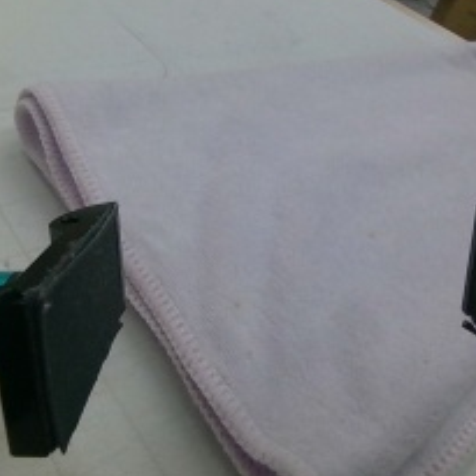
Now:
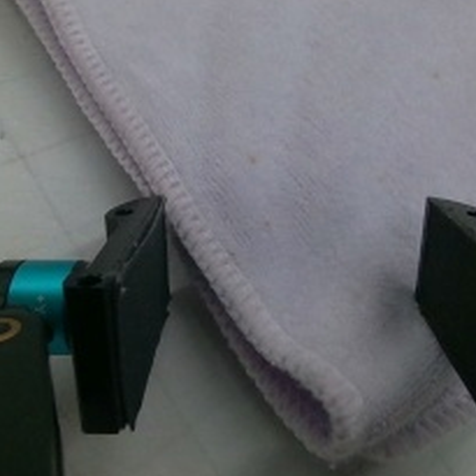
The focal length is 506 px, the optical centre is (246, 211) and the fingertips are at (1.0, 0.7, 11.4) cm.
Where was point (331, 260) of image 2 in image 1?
[299, 379]
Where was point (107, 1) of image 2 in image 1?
[124, 183]
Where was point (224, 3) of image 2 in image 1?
[211, 186]
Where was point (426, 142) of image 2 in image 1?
[369, 287]
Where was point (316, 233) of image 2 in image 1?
[288, 359]
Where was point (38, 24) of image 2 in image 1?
[69, 197]
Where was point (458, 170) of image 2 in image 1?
[393, 308]
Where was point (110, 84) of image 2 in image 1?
[130, 250]
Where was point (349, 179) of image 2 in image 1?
[309, 318]
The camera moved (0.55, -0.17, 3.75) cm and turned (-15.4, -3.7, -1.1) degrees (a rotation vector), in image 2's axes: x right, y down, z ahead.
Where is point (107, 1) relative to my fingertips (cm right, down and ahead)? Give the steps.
In image 1: (124, 183)
Lens distortion: small
With the camera's turn undone = (124, 183) rotated by (15.4, 3.7, 1.1) degrees = (155, 40)
Disparity in x = 155 − 107 = 48 px
Pixels from centre = 155 − 246 = -91 px
Depth = (focal length × move right − pixels from centre × move ahead) / disparity = (506 × 0.55 − (-91) × 3.75) / 48 = (278.3 − (-341.25)) / 48 = 619.55 / 48 = 12.9 cm
Right of the camera = (x − centre x) × depth / focal length = (107 − 246) × 12.9 / 506 = -3.5 cm
Down from the camera = (y − centre y) × depth / focal length = (1 − 211) × 12.9 / 506 = -5.4 cm
From the fingertips = (right, down, depth) − fingertips = (-3.5, -5.4, 12.9) − (1.0, 0.7, 11.4) = (-4.5, -6.1, 1.5) cm
Between the fingers? no
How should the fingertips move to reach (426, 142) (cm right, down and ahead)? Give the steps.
In image 1: (369, 287)
Lens distortion: small
With the camera's turn undone = (369, 287) rotated by (15.4, 3.7, 1.1) degrees = (404, 153)
Disparity in x = 404 − 426 = -22 px
Pixels from centre = 404 − 246 = 158 px
Depth = (focal length × move right − pixels from centre × move ahead) / disparity = (506 × 0.55 − 158 × 3.75) / (-22) = (278.3 − 592.5) / (-22) = -314.2 / (-22) = 14.3 cm
Right of the camera = (x − centre x) × depth / focal length = (426 − 246) × 14.3 / 506 = 5.1 cm
Down from the camera = (y − centre y) × depth / focal length = (142 − 211) × 14.3 / 506 = -2.0 cm
From the fingertips = (right, down, depth) − fingertips = (5.1, -2.0, 14.3) − (1.0, 0.7, 11.4) = (4.1, -2.7, 2.9) cm
Between the fingers? no
